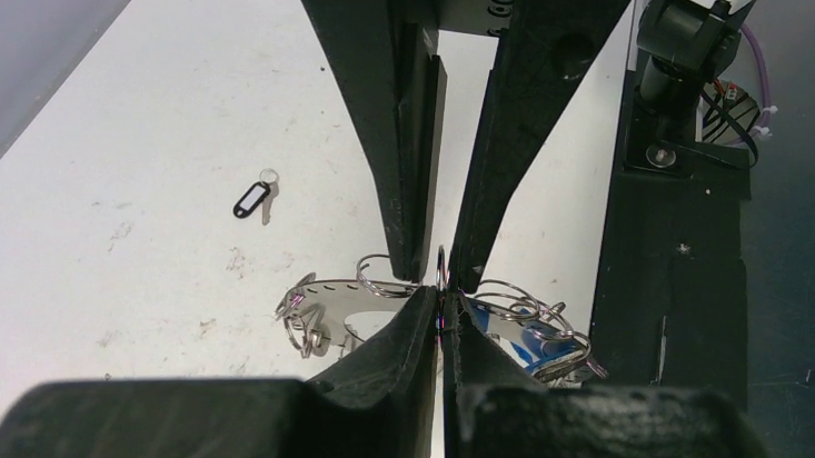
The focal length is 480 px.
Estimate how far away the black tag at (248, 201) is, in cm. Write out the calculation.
Real size ≈ 4.8 cm
Opposite edges: (235, 215), (267, 183)
Apparent size = √((267 − 235)² + (215 − 183)²) = 45 px
Distance = focal length × real size / apparent size = 480 × 4.8 / 45 = 51.2 cm
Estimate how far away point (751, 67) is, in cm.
55.8
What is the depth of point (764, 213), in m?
0.470
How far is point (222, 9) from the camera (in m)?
0.665
